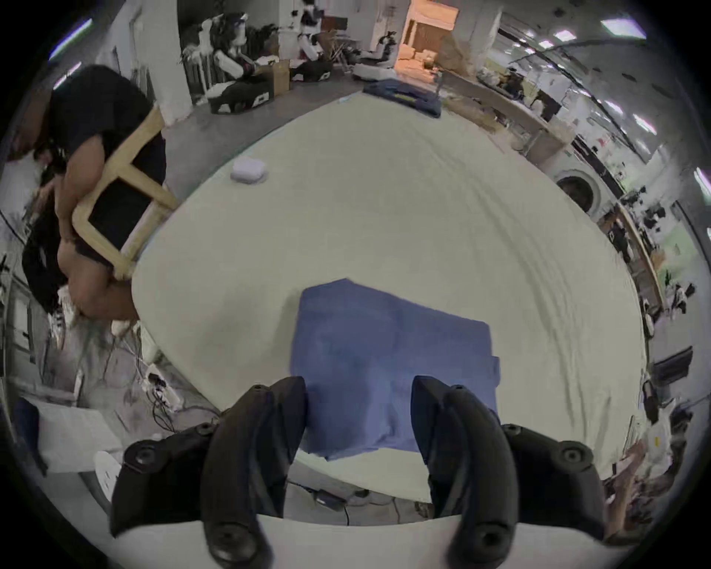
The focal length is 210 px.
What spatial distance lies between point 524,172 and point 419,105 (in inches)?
17.77

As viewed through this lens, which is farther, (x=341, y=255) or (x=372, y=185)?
(x=372, y=185)

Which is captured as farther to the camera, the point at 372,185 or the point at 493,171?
the point at 493,171

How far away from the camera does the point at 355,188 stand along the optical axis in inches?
12.98

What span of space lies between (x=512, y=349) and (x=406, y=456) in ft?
0.710

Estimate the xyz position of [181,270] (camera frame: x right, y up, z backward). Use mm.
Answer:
(-250, 21, -236)

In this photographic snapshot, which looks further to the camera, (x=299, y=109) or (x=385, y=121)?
(x=299, y=109)

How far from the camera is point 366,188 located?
333 mm

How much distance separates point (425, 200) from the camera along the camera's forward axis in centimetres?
34.2

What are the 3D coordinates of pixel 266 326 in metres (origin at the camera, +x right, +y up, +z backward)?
(-0.105, -0.049, -0.232)

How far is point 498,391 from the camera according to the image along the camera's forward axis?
230mm

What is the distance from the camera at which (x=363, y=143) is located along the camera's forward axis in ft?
1.290

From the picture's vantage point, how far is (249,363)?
0.213 meters

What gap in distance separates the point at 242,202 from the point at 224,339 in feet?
0.699

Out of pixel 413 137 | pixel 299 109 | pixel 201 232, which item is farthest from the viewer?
pixel 299 109

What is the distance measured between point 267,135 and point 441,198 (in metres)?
0.402

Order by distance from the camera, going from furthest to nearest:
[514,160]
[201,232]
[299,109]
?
[299,109] → [514,160] → [201,232]

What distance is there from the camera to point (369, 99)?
53.1cm

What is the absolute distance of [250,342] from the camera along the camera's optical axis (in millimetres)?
222

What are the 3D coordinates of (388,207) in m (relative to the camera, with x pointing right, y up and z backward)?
(0.053, 0.125, -0.323)

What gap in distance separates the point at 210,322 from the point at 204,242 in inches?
4.84

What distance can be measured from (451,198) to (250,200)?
1.181ft

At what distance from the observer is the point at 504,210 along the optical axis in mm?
380
